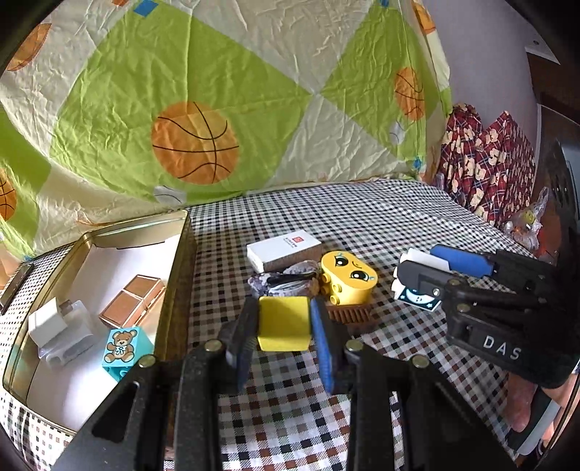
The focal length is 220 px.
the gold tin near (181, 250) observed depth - 0.209 metres.
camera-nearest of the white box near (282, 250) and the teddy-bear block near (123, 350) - The teddy-bear block.
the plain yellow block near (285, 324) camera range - 0.113 metres.
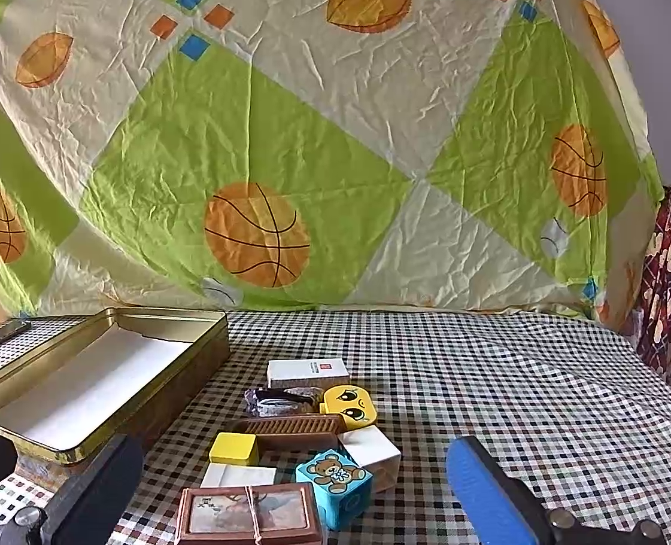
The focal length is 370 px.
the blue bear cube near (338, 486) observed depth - 0.187 metres.
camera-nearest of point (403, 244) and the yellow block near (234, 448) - The yellow block near (234, 448).
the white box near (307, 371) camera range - 0.341 metres.
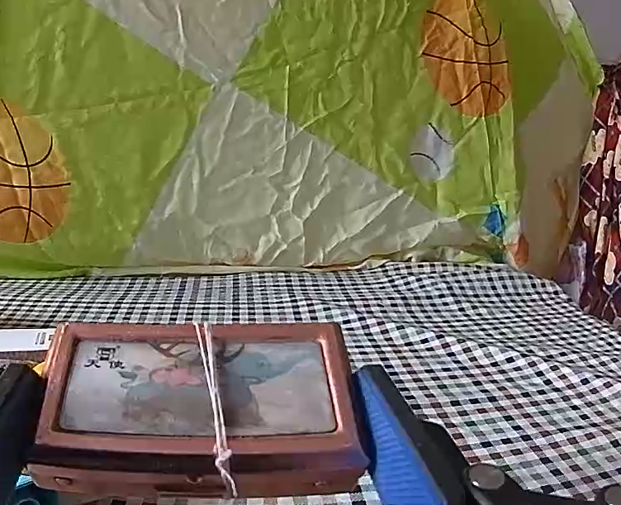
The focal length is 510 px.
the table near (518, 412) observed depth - 0.291 metres.
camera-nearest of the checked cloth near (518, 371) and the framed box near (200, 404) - The framed box.
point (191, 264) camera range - 0.542 metres.
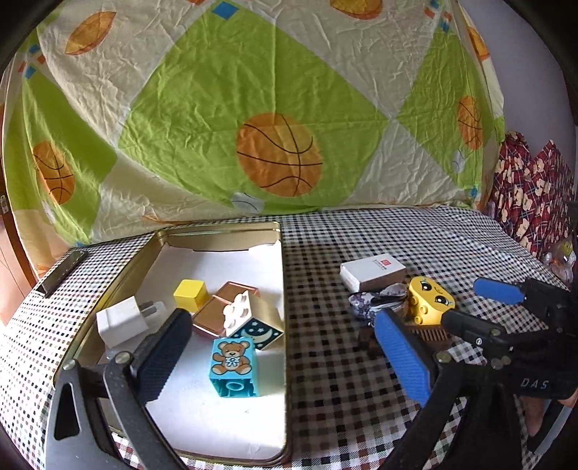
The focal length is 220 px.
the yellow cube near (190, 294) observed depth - 0.216 metres.
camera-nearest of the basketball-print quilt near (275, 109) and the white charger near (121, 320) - The white charger.
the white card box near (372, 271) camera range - 0.243 metres.
